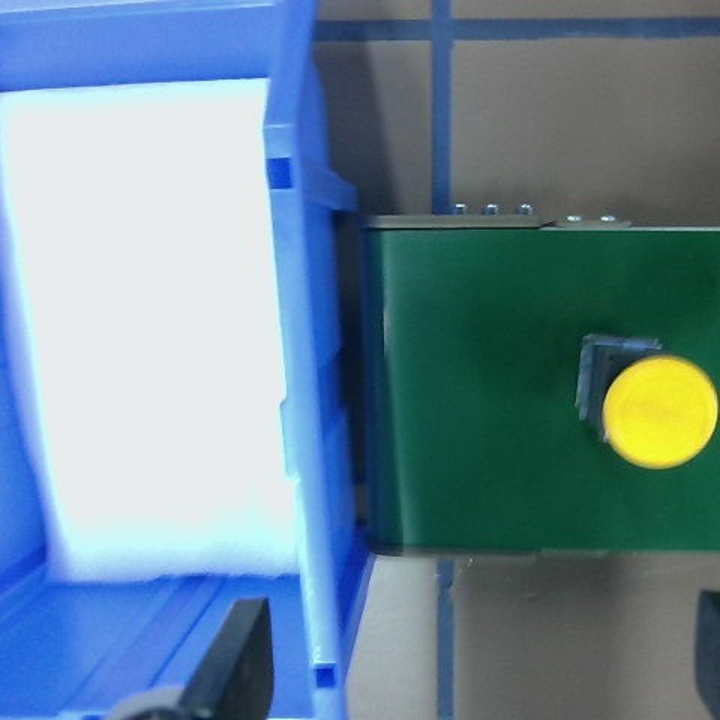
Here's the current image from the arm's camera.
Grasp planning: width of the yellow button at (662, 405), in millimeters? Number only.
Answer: 39
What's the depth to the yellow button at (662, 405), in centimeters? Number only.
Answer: 24.8
